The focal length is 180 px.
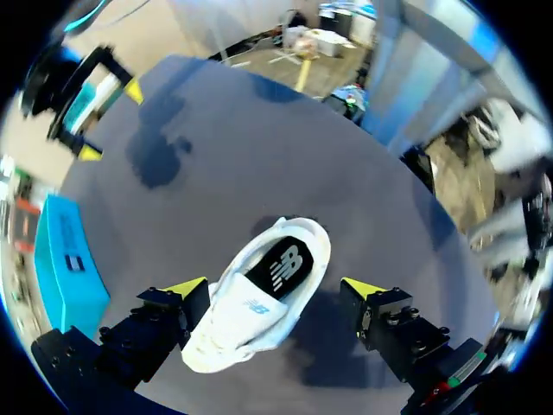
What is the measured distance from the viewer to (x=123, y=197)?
309 millimetres

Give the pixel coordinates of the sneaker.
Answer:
(269, 295)

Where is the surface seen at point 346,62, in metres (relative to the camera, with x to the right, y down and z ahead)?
(0.813, -1.689, 1.435)

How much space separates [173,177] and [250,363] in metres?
0.363

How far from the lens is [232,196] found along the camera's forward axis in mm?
292

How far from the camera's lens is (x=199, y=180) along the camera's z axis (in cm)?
30.3

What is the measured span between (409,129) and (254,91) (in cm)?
52.0

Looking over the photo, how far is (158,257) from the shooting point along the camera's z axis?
0.899 ft

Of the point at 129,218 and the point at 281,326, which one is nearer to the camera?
the point at 281,326

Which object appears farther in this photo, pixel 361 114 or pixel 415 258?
pixel 361 114

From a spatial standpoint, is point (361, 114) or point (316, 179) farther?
point (361, 114)

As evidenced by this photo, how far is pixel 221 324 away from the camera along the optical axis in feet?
0.547

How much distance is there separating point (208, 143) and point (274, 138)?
0.128m

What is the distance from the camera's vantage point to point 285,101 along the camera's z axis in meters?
0.336

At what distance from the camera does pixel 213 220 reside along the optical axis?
28.4 centimetres

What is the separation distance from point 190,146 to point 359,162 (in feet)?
1.069

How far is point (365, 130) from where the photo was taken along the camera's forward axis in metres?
0.647

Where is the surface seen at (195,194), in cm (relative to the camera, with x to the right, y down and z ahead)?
(-13.9, -2.9, 29.7)
